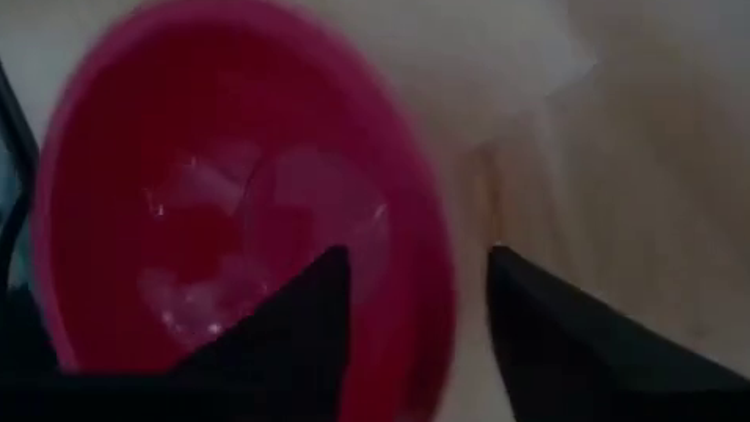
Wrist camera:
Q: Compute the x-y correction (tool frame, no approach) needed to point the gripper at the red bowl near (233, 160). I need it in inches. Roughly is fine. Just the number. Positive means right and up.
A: (-2, 1)
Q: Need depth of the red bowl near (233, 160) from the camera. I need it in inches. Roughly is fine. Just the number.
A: 5
